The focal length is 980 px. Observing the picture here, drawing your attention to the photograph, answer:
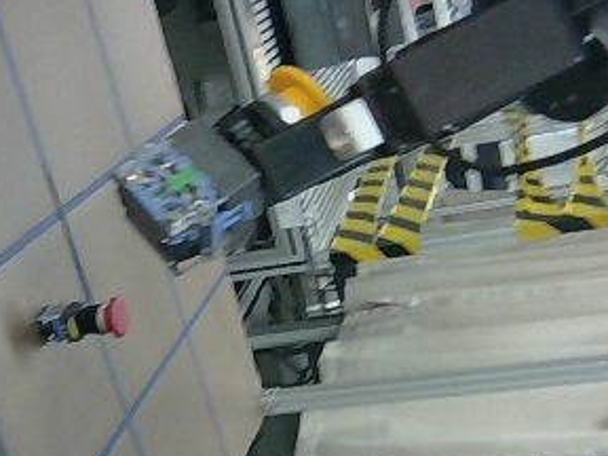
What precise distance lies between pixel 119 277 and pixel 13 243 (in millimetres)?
220

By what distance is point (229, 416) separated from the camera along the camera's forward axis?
137.1 centimetres

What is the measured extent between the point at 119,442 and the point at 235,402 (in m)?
0.411

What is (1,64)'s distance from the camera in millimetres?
906

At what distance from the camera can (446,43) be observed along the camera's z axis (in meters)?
0.382

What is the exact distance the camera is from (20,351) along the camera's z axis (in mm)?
850

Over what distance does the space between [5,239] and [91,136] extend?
248 millimetres

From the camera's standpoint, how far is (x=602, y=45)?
392 millimetres

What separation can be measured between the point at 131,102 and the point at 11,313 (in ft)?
1.408

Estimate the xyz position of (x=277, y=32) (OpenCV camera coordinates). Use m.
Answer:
(-0.056, -0.393, 2.021)

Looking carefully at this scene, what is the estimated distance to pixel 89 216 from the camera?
40.67 inches

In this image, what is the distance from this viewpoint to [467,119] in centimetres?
38.4

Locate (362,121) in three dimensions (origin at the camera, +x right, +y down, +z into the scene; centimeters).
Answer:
(2.2, -4.1, 39.1)

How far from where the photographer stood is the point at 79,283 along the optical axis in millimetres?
987

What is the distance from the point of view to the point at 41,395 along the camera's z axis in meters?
0.870

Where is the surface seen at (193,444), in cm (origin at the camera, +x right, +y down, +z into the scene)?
(-14.1, 27.6, 122.7)

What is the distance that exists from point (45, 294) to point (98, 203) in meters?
0.176

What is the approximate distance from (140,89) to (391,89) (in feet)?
2.956
